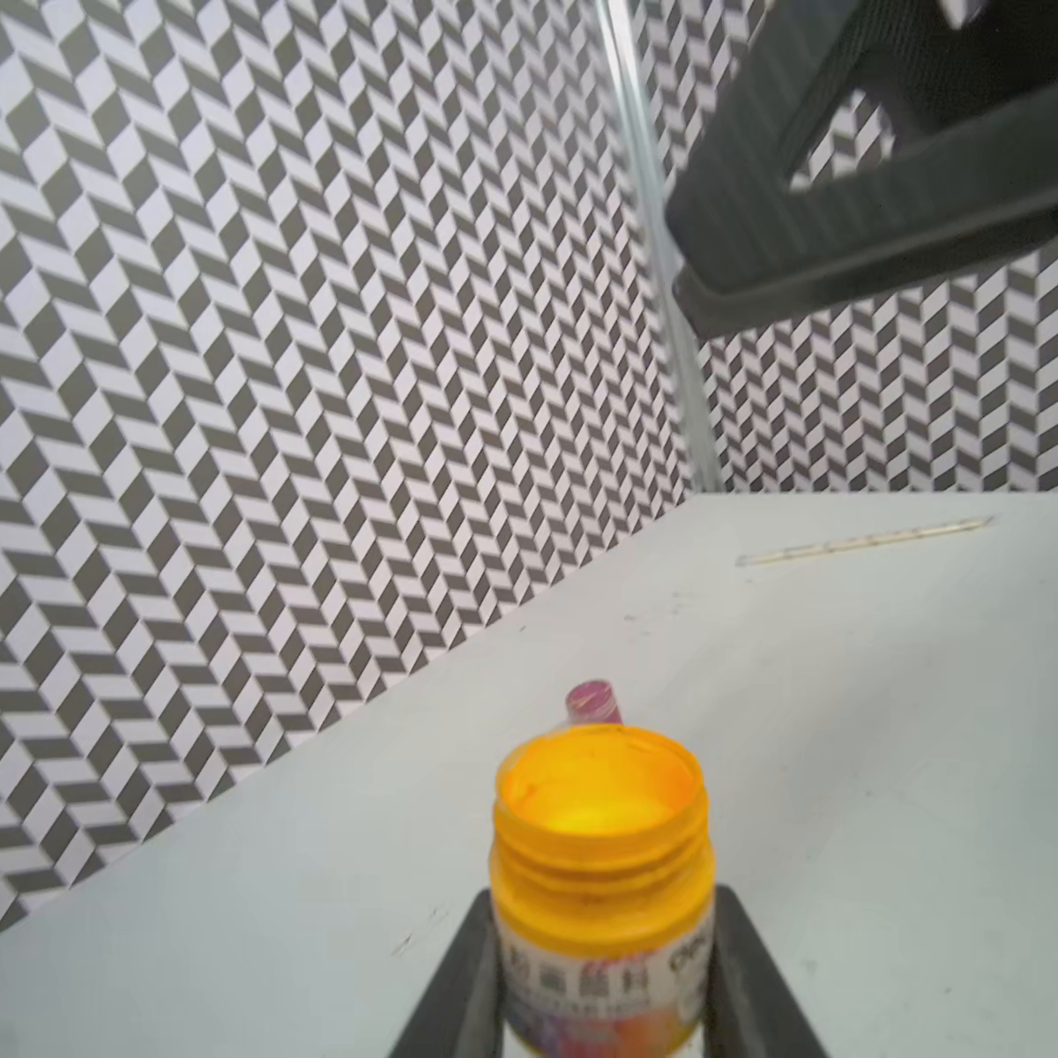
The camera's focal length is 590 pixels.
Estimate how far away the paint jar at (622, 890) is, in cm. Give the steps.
Real size: about 2.9 cm
Edge pixels: (492, 890), (713, 890)
Size in the image = 713 - 492 = 221 px
Distance from the camera = focal length * real size / size in the image = 590 * 2.9 / 221 = 7.7 cm
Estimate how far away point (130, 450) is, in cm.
45.0
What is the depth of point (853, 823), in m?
0.280
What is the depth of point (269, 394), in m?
0.504
